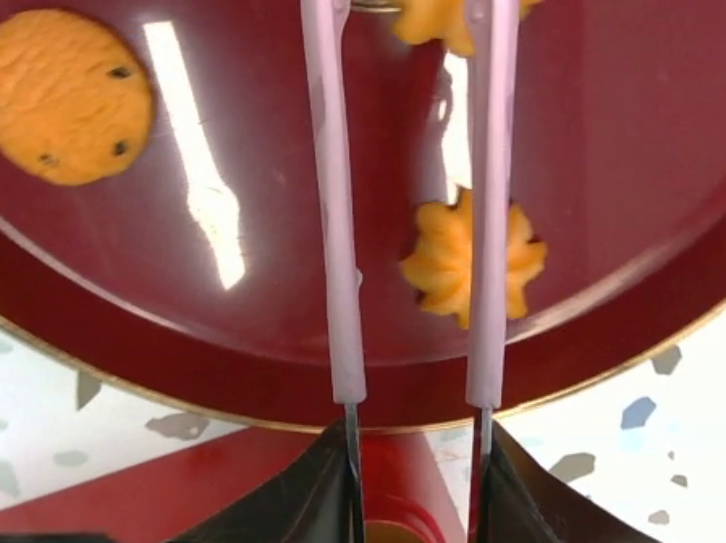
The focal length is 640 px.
In the frame, is the round cookie at (60, 92) to the right or to the left of the gold emblem?
Answer: left
In the picture, would the gold emblem be moved right or left to get to the dark red plate at (704, 97)?
Answer: right
Is the flower-shaped cookie at (437, 267) within 9 cm of the gripper's fingertips, taking the shortest straight path? (Y/N)
Answer: Y
Direction in the image for moving the flower-shaped cookie at (437, 267) to the dark red plate at (704, 97)? Answer up or down.
Answer: up
Is 5 cm forward too far, in the sense that the gripper's fingertips would go past the gold emblem? (Y/N)
Answer: N
In image coordinates, must the dark red plate at (704, 97) move up or down to reach the gold emblem?
Answer: up
As seen in the frame, should the flower-shaped cookie at (437, 267) be carried up or down to reach the round cookie at (60, 92)?
Answer: up
